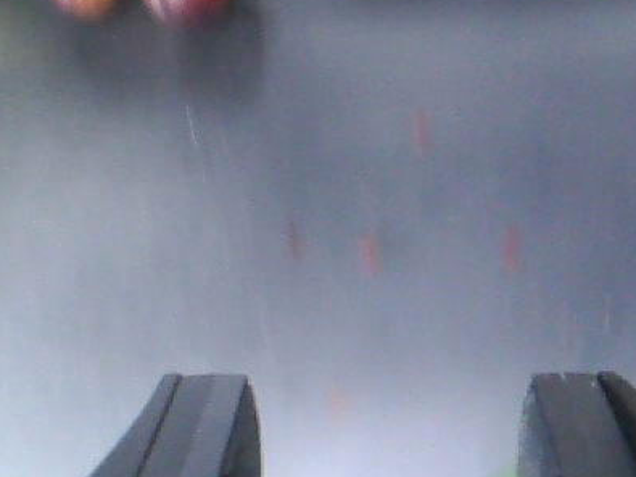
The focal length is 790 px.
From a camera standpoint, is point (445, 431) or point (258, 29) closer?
point (445, 431)

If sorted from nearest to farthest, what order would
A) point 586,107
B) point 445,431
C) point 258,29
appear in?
1. point 445,431
2. point 586,107
3. point 258,29

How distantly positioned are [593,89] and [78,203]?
292 millimetres

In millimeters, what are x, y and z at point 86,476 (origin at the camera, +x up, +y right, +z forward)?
(-109, -105, 378)

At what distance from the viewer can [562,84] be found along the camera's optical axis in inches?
14.23

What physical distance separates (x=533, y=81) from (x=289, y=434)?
7.77 inches

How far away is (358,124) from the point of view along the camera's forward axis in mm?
406

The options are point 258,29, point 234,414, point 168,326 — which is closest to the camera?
point 234,414

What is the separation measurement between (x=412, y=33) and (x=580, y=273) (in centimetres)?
16.9

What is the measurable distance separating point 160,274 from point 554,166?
20.6cm

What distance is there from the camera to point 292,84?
440mm

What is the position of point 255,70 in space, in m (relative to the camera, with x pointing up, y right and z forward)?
(0.097, -0.036, 0.458)

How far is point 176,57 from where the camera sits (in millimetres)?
494

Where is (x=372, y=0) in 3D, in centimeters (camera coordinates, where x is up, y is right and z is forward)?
(13.3, 3.1, 44.2)

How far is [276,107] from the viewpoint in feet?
1.435

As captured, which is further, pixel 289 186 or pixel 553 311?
pixel 289 186

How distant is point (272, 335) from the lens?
0.371 metres

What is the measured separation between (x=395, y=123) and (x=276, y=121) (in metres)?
0.072

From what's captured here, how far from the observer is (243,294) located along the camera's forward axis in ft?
1.276

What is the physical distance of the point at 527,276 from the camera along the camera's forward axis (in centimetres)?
32.8

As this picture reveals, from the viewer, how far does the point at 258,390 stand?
1.185ft

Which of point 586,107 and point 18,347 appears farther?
point 18,347

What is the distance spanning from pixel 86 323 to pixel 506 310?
0.222 metres
